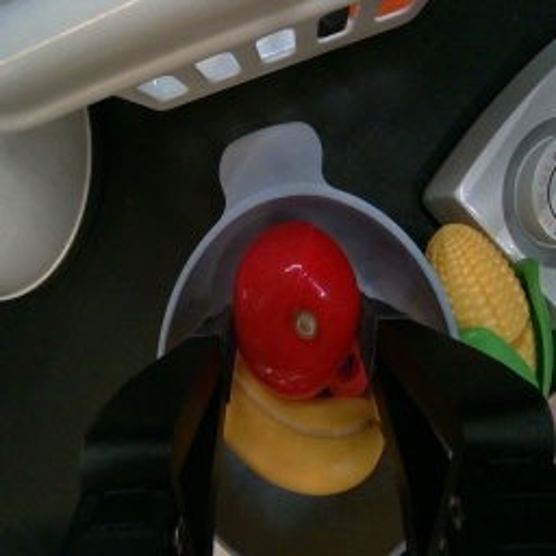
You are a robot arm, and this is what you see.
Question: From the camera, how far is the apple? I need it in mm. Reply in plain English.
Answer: The apple lies at roughly 127mm from the camera.

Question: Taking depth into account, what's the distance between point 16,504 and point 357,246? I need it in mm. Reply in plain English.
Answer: The real-world distance between point 16,504 and point 357,246 is approximately 243mm.

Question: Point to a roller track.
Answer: This image doesn't seem to have a roller track in it.

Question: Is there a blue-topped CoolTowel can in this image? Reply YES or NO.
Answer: NO.

